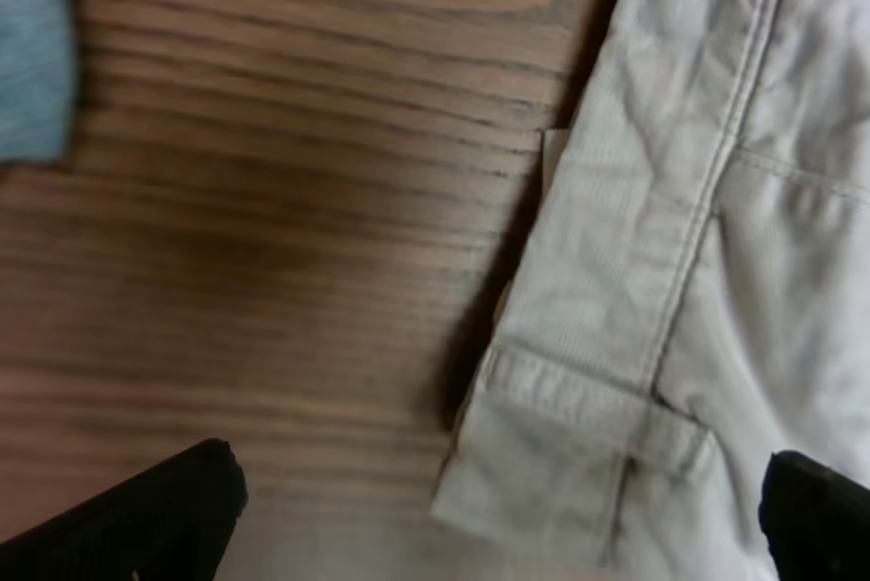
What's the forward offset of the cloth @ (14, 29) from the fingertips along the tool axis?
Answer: 1.8 in.
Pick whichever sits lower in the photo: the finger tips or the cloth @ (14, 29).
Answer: The finger tips are lower in the photo.
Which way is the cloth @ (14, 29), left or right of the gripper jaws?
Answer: Left, as far as I can tell.
